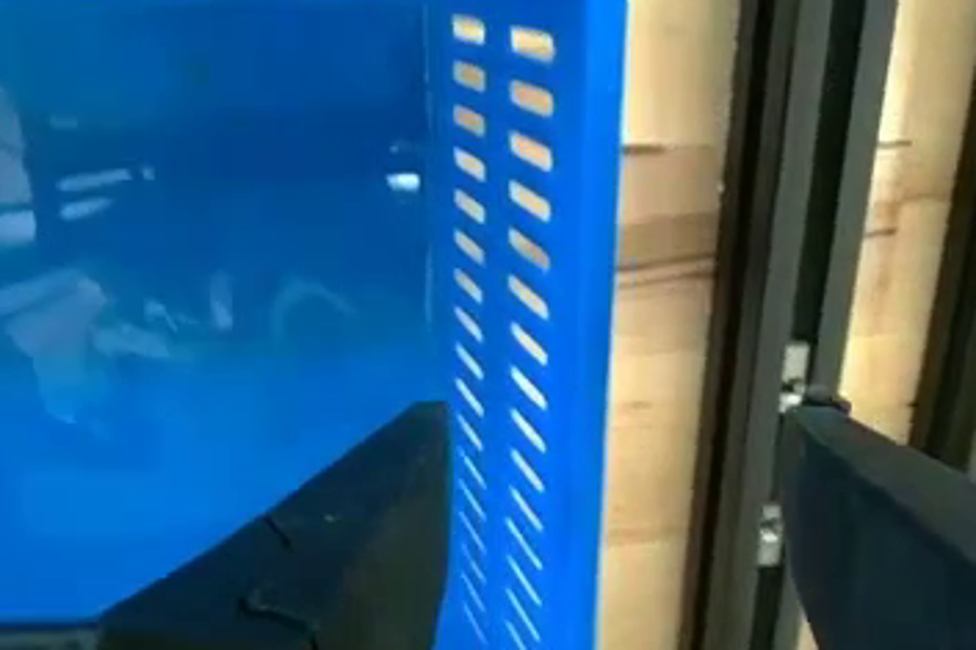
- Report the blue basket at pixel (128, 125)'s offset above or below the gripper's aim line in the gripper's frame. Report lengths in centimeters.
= up 2.9
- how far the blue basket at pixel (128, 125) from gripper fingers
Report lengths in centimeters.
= 9.6
